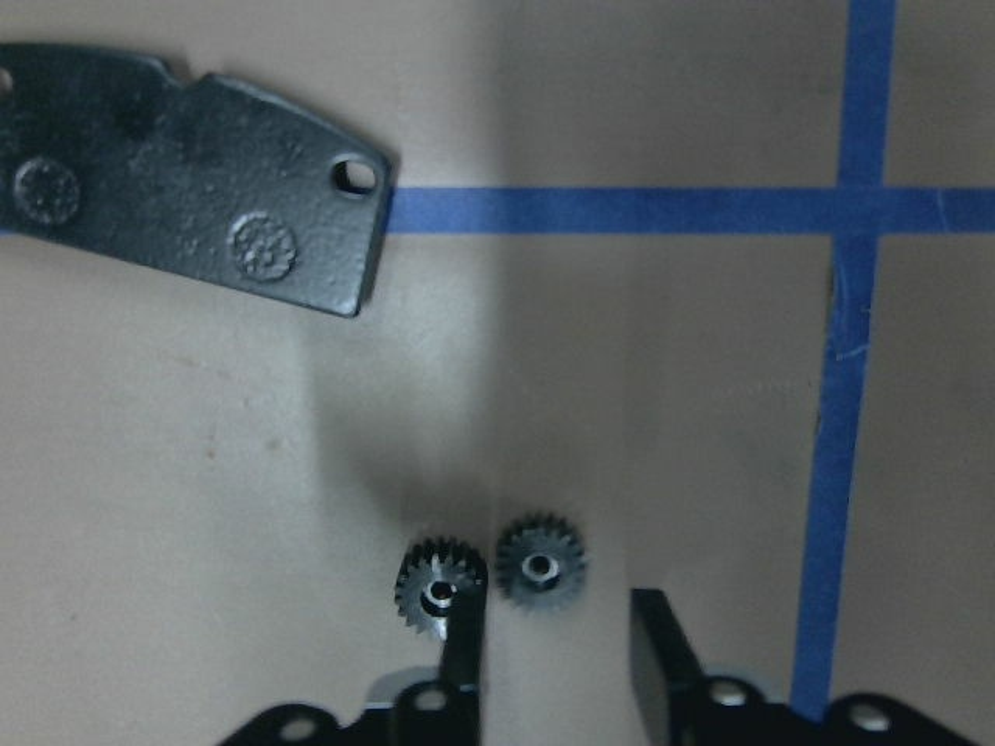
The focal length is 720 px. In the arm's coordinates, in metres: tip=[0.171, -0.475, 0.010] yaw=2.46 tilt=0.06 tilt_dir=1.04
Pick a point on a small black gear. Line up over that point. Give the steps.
Small black gear: pixel (540, 550)
Where the gripper would land: (552, 600)
Gap right in the image ≈ -0.002 m
Gap up in the image ≈ 0.014 m
Image right, in the arm's axes = (cos(yaw), sin(yaw)) = (cos(2.46), sin(2.46)) = (-0.777, 0.630)
Image up, in the arm's axes = (-sin(yaw), cos(yaw)) = (-0.630, -0.777)
Move = gap right * image right + gap up * image up = -0.002 * (-0.777, 0.630) + 0.014 * (-0.630, -0.777) = (-0.007, -0.012) m
New position = tip + move = (0.171, -0.475) + (-0.007, -0.012) = (0.164, -0.487) m
Distance to move = sqrt((-0.007)^2 + (-0.012)^2) = 0.014 m
Lined up to begin with (within 0.02 m)? 0.014 < 0.02, so yes
